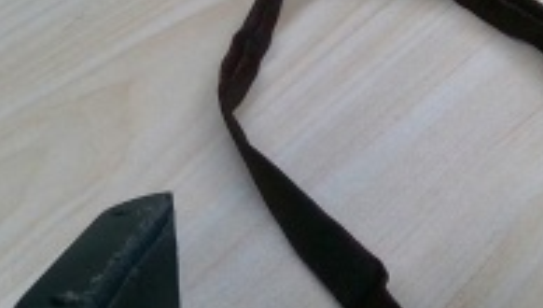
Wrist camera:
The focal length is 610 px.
Input: Guess how far point column 421, row 91 is from the lens. Use cm. Reply in plain English.
Output: It's roughly 17.2 centimeters from the lens.
Input: Need depth of point column 141, row 289 from the camera. Use cm. Reply in plain English.
Output: 8.2 centimeters or so.
Input: Point column 538, row 91 is how far from the camera? Use cm. Reply in plain English.
Output: Roughly 16.8 centimeters.
Input: How far away from the viewer does point column 331, row 49 sit? Use cm. Reply in plain English.
Output: I'd say 18.3 centimeters.
Input: Tell me the distance from the viewpoint to point column 65, row 298. Use cm. Reply in plain English.
Output: Approximately 6.9 centimeters.
